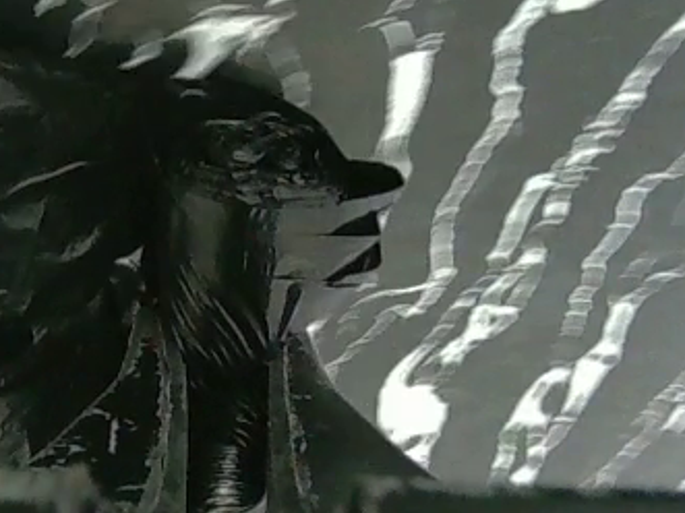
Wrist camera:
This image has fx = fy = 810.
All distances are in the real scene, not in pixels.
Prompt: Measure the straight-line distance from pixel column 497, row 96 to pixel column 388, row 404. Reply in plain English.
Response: I get 8.4 cm.

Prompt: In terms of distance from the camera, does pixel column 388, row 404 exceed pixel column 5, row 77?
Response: Yes.

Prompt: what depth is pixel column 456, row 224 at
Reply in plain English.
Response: Roughly 17.8 cm from the viewpoint.

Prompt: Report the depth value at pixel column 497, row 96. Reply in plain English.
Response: I'd say 16.2 cm.

